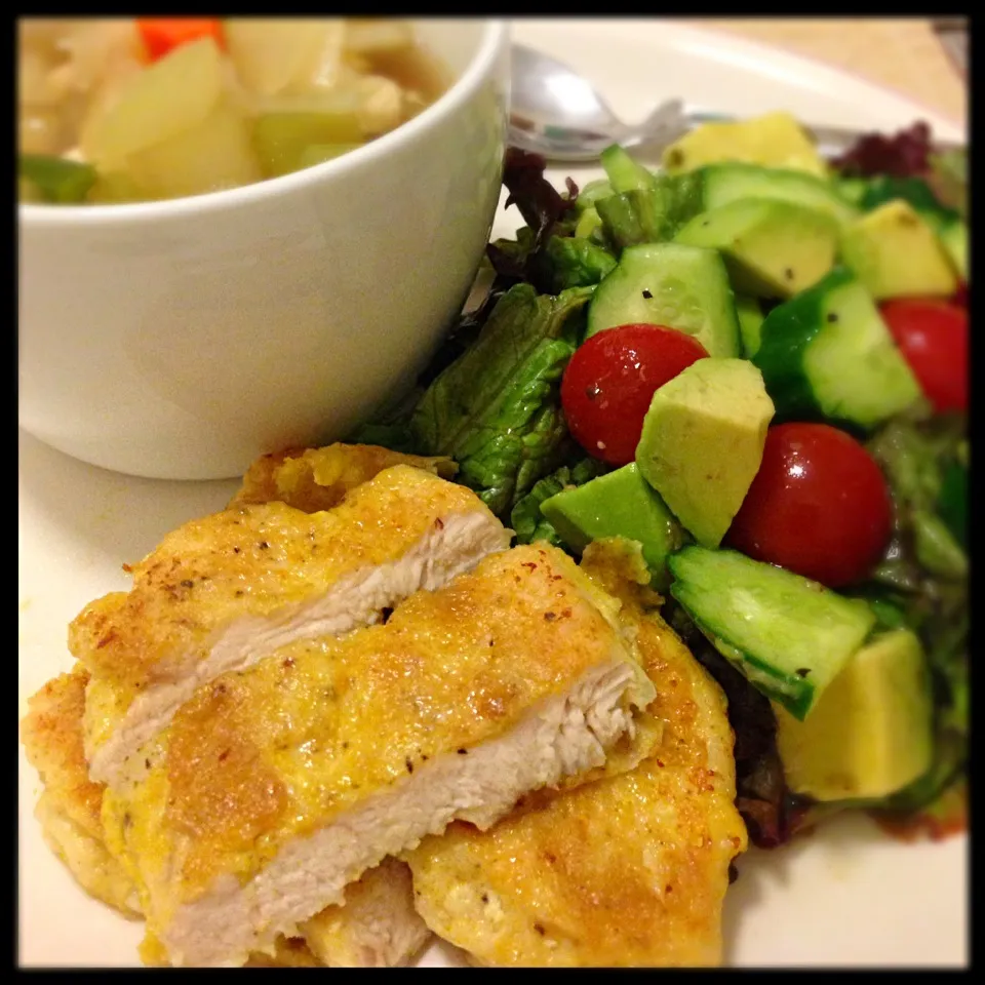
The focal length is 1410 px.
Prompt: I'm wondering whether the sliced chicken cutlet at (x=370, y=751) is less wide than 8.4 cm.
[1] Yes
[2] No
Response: [1]

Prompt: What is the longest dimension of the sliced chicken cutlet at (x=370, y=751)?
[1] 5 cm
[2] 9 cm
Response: [2]

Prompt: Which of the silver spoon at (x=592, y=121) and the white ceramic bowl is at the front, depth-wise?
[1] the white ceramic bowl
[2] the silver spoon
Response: [1]

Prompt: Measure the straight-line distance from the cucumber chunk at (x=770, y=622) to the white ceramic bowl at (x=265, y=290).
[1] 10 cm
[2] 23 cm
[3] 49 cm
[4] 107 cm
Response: [1]

